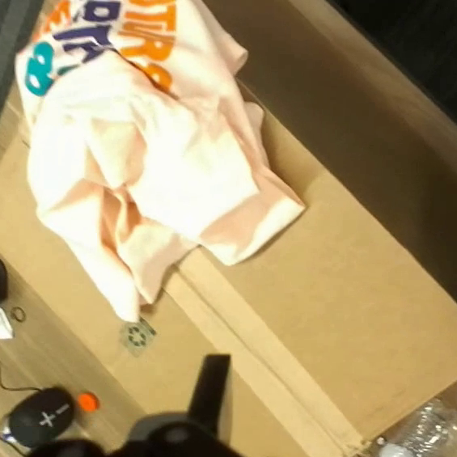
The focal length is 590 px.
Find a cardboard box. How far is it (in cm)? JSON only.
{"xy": [348, 336], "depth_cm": 51.0}
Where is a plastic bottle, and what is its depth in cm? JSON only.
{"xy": [409, 454], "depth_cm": 78.8}
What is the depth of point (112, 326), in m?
0.64
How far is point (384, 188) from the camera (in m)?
0.51
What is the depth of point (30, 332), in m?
1.15
